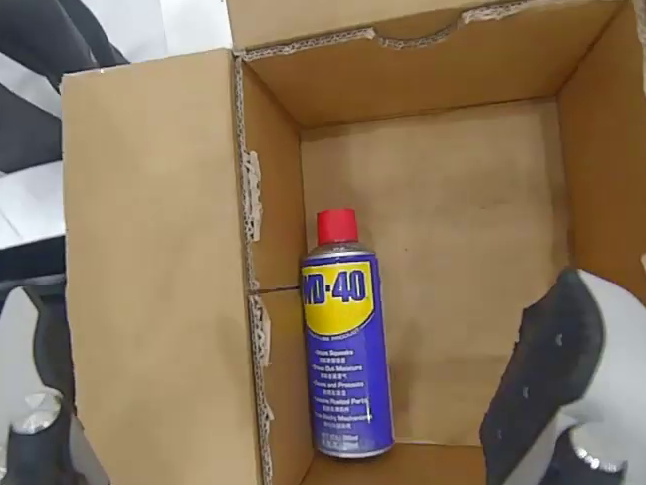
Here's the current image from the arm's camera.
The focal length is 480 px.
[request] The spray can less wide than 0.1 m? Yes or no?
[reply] Yes.
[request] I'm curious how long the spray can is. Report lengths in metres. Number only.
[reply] 0.195
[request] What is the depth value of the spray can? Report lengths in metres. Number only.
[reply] 0.363
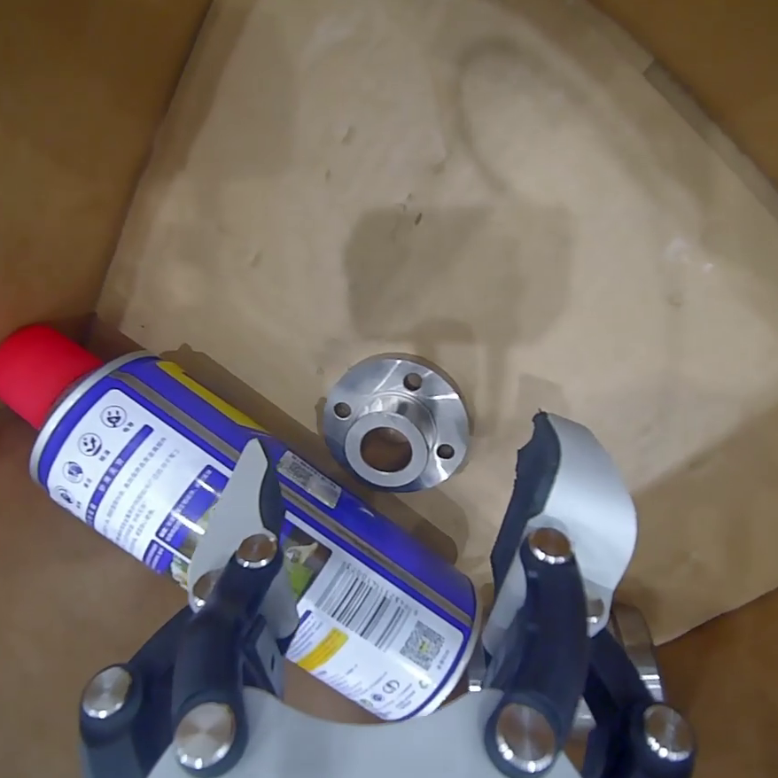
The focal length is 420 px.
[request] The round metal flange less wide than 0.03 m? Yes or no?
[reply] No.
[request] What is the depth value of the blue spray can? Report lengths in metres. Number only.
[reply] 0.132
